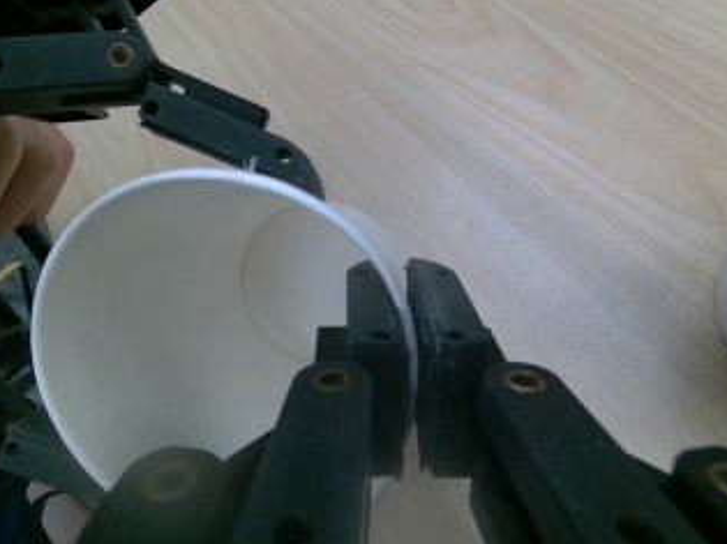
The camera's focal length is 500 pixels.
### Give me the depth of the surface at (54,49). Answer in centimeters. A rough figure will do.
That's 9 cm.

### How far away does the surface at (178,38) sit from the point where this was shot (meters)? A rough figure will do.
0.34 m or so.

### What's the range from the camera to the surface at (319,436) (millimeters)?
It's roughly 59 mm from the lens.

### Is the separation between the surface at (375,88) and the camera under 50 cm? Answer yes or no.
yes

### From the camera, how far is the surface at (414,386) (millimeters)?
Close to 85 mm.

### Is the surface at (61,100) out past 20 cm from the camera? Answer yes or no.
no

